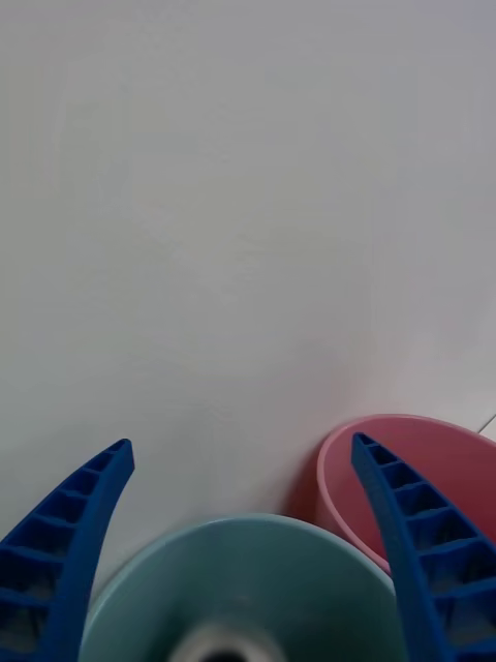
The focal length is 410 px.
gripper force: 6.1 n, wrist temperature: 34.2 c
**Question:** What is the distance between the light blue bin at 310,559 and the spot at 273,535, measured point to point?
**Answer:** 2.6 cm

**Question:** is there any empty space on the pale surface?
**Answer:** yes, most of it is bare

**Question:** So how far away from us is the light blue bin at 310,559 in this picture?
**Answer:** 24.6 cm

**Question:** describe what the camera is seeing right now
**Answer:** two blue ribbed gripper fingers reach in from the lower corners, with a teal round container between them and a pinkish-red one over to the right. behind them is a plain, pale surface that fills most of the view.

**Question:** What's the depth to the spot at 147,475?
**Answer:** 21.8 cm

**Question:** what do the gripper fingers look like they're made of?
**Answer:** probably plastic or rubber

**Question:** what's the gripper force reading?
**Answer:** the gripper force is 6.1 n.

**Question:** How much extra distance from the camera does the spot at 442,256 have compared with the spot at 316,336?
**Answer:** 8.7 cm

